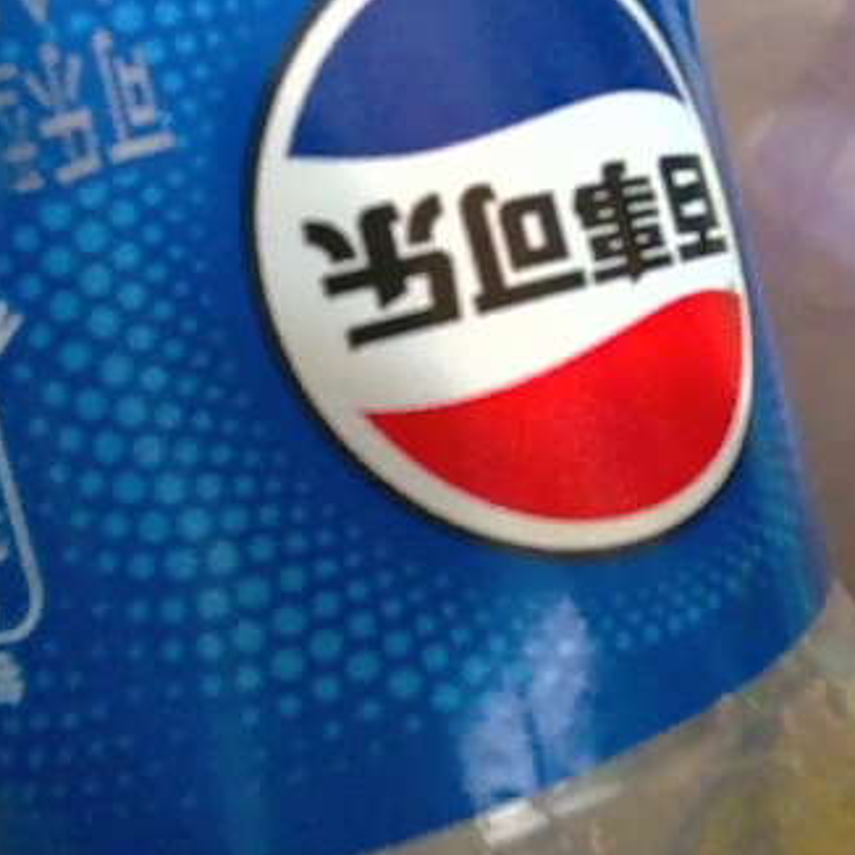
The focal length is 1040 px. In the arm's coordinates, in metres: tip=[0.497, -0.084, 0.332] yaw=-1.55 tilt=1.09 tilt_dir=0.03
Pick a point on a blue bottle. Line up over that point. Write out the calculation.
Blue bottle: at (266, 384)
Going straight down, the gripper lands at: (467, 739)
Offset right in the image ≈ -0.009 m
Offset up in the image ≈ 0.001 m
Image right, in the arm's axes = (cos(yaw), sin(yaw)) = (cos(-1.55), sin(-1.55)) = (0.021, -1.000)
Image up, in the arm's axes = (-sin(yaw), cos(yaw)) = (1.000, 0.021)
Move = offset right × image right + offset up × image up = -0.009 × (0.021, -1.000) + 0.001 × (1.000, 0.021) = (0.001, 0.009) m
New position = tip + move = (0.497, -0.084) + (0.001, 0.009) = (0.498, -0.075) m
Distance to move = √(0.001² + 0.009²) = 0.009 m
Already lined up (within 0.02 m)? 0.009 < 0.02, so yes
